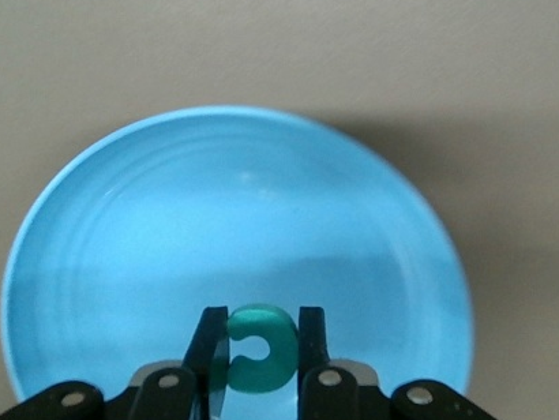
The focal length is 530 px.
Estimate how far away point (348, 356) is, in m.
0.239
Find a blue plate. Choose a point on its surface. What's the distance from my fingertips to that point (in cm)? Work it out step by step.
Where the fingertips would meet: pixel (261, 338), depth ≈ 16.4 cm
Blue plate: pixel (198, 207), depth ≈ 23.3 cm
Ahead = object depth - fingertip depth = 23.3 - 16.4 = 6.9 cm
Right of the fingertips ≈ -3.2 cm
Down from the fingertips ≈ -3.2 cm
Total distance = √(ahead² + right² + down²) = √(6.9² + (-3.2)² + (-3.2)²) = 8.3 cm
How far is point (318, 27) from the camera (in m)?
0.222
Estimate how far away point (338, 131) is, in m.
0.229
